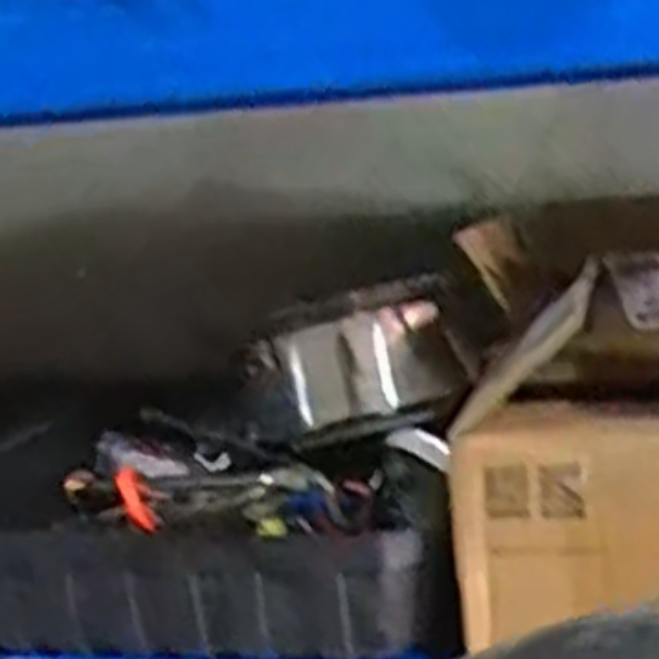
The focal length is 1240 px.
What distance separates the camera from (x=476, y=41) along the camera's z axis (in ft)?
1.762

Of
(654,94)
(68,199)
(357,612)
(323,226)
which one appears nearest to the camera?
(357,612)

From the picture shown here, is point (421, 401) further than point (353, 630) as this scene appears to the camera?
Yes

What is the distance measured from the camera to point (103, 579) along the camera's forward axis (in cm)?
57.4

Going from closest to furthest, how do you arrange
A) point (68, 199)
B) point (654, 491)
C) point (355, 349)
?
1. point (654, 491)
2. point (355, 349)
3. point (68, 199)

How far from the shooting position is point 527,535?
1.644 ft

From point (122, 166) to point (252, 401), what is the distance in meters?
0.365

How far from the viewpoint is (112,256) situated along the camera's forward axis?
3.541ft

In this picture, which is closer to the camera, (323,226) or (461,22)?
(461,22)

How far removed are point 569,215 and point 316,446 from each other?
0.264 meters

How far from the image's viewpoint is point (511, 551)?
1.659ft

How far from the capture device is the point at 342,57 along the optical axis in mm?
525

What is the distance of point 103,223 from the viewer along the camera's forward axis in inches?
41.30

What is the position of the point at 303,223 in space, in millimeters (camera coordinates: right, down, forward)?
(-23, -96, 1125)

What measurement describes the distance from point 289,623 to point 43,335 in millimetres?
619

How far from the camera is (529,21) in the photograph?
0.540 meters

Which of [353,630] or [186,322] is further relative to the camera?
[186,322]

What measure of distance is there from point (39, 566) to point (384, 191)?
24.57 inches

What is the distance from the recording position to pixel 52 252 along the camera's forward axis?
3.397 ft

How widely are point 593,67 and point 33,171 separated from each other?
19.88 inches

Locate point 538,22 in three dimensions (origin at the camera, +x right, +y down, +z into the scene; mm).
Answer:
(92, -135, 543)

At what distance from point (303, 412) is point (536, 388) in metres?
0.163

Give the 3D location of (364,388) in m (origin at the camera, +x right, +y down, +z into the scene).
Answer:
(0.019, 0.032, 0.683)
